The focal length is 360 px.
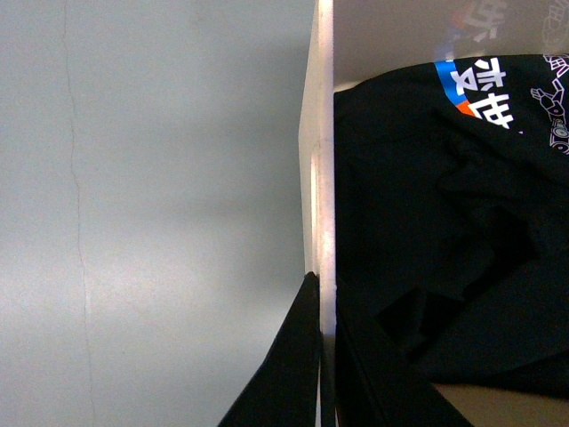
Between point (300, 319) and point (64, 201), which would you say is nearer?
point (300, 319)

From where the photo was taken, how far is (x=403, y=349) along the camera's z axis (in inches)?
10.09

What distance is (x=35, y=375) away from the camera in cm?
32.8

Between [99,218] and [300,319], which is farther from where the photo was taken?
[99,218]

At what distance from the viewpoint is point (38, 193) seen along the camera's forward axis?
0.339 meters

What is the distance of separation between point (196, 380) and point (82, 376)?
0.107m

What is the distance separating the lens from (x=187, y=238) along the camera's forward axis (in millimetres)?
340

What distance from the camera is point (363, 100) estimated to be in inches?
10.91

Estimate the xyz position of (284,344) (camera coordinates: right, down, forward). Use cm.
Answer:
(0.0, 2.5, 7.0)

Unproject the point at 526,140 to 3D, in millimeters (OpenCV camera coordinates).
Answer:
(185, -59, 267)

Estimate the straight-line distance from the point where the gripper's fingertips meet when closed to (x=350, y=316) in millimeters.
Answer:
24

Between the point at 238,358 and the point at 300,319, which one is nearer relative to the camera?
the point at 300,319

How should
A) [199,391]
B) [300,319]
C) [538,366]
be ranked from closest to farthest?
[300,319], [538,366], [199,391]

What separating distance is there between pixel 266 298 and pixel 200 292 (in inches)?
2.47

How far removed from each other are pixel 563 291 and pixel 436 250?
0.297ft

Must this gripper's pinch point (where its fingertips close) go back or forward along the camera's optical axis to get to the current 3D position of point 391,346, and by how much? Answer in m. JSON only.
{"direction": "back", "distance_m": 0.030}

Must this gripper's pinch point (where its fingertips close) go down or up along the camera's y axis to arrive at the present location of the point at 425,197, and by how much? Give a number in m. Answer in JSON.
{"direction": "up", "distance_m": 0.035}

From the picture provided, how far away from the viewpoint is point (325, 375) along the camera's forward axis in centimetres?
8.1

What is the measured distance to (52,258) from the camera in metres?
0.335

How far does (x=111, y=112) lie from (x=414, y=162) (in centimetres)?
28.5

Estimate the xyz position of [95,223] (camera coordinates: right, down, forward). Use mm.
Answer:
(-181, 5, 339)

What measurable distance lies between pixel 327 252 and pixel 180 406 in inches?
12.55

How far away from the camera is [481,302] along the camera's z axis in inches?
10.07

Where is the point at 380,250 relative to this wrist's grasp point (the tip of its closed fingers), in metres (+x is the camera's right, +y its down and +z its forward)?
(0.063, 0.006, 0.168)

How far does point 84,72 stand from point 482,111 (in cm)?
36.2

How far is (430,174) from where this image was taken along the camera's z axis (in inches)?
10.91

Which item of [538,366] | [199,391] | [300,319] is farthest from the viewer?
[199,391]
